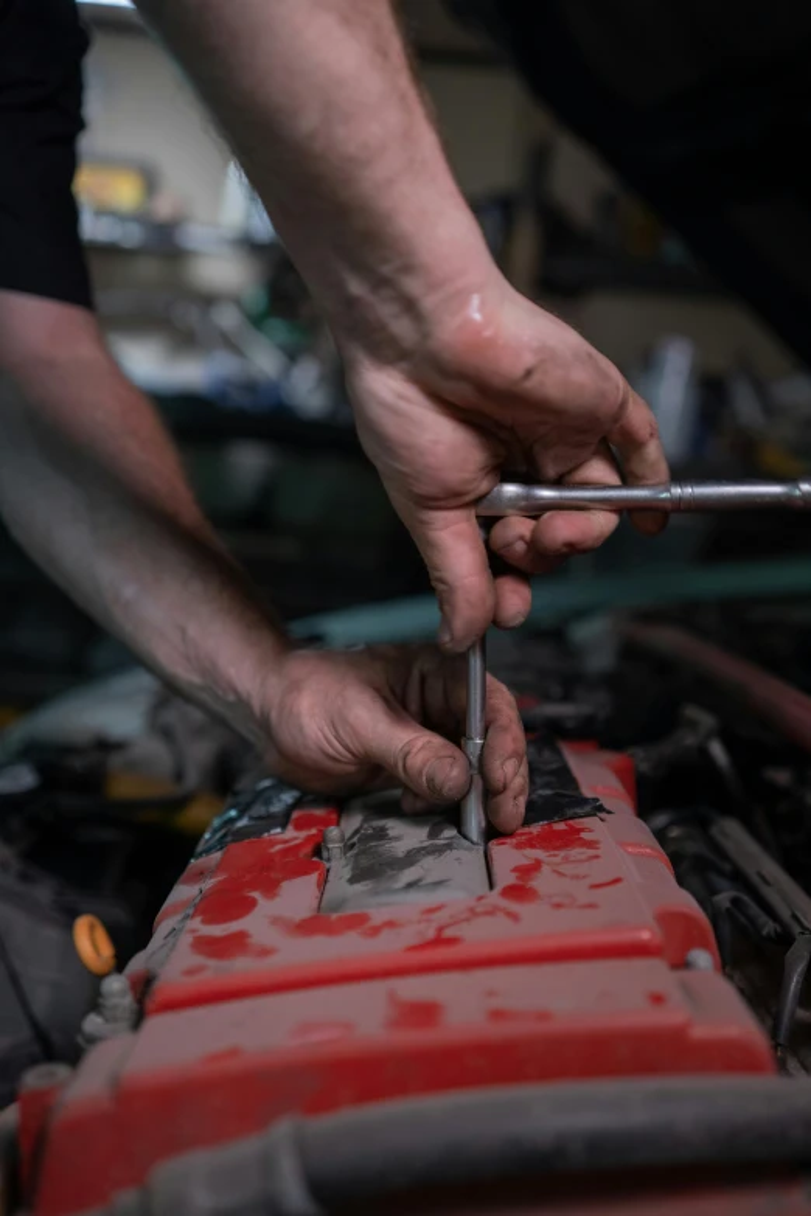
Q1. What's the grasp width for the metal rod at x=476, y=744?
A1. ~0.011 m

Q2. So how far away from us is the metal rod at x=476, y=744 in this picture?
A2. ~0.740 m

